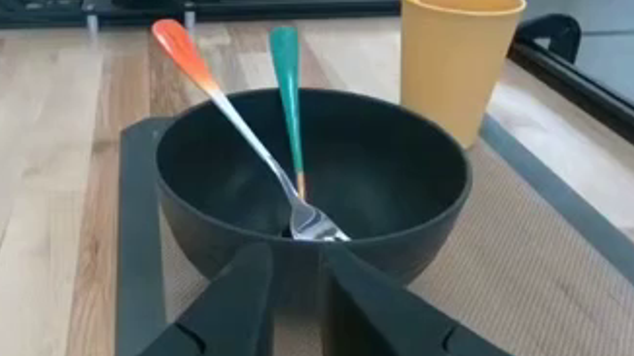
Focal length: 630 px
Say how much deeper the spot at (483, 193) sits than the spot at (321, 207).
2.4 inches
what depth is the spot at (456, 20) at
15.9 inches
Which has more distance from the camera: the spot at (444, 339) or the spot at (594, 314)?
The spot at (594, 314)
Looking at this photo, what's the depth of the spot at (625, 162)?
18.6 inches
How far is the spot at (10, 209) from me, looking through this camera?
14.2 inches
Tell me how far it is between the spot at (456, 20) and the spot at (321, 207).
5.8 inches
